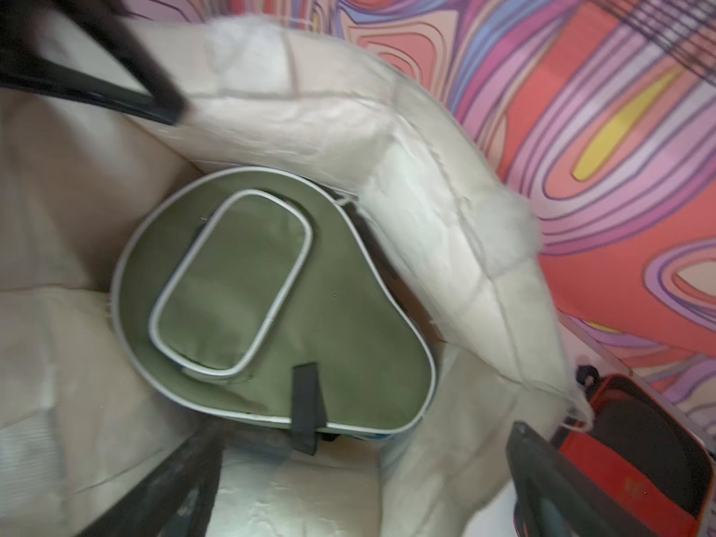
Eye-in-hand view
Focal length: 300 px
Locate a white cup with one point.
This photo doesn't show any white cup.
If I'm looking through this camera, how far away is the red case? Report lengths in m.
Approximately 0.396 m
Check whether the distance from the camera to the surface at x=325, y=189 exceeds 0.2 m. (Y/N)
Y
Tell me how far it is between the surface at x=431, y=69 and the surface at x=15, y=462. Report lengths in m.
Approximately 0.558 m
